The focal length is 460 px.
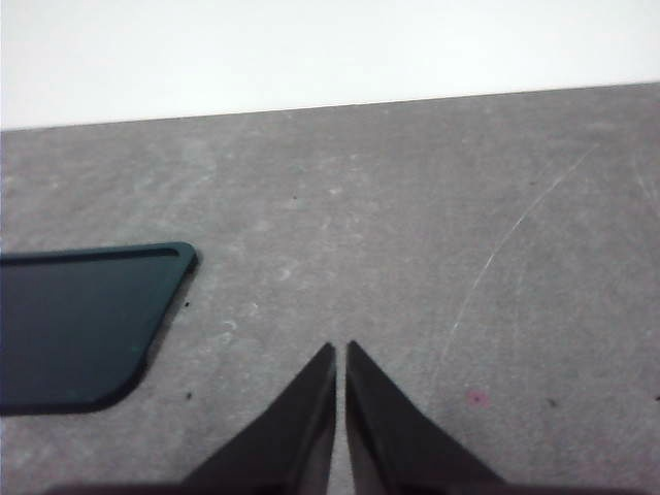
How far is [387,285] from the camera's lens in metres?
0.33

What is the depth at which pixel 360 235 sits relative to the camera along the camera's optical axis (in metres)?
0.38

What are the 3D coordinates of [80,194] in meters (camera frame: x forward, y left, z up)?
(0.505, 0.278, 0.056)

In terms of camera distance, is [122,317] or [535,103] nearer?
[122,317]

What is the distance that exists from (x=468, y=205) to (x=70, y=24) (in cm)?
59.0

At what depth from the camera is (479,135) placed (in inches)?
20.99

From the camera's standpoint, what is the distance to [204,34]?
24.77 inches

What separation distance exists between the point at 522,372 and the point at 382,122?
16.64 inches

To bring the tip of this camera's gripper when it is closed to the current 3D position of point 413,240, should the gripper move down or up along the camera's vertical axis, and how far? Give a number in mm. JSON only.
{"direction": "up", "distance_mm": 34}

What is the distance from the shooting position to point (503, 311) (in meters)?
0.29

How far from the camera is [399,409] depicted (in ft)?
0.28

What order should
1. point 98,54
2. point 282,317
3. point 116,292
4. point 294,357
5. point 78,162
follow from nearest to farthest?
point 294,357
point 282,317
point 116,292
point 78,162
point 98,54

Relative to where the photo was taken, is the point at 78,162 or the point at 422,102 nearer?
the point at 78,162

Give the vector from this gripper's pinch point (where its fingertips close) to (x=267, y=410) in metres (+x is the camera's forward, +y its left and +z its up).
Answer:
(-0.037, 0.014, -0.001)

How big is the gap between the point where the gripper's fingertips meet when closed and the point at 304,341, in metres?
0.17

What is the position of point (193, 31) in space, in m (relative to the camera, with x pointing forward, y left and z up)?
(0.628, 0.194, 0.289)

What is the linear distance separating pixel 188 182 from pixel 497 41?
0.44m

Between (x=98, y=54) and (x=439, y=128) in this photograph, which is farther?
(x=98, y=54)

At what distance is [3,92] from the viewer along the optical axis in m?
0.69

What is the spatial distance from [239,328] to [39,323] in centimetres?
14.5

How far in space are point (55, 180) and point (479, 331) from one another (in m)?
0.51

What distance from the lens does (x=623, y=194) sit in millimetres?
395

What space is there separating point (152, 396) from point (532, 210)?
12.44 inches

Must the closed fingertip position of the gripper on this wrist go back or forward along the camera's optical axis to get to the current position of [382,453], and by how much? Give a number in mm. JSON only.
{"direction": "back", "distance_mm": 50}

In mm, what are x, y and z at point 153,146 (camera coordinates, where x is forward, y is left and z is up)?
(610, 242, 130)

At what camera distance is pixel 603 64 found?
62.2 cm

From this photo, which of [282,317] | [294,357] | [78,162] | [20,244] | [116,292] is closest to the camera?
[294,357]
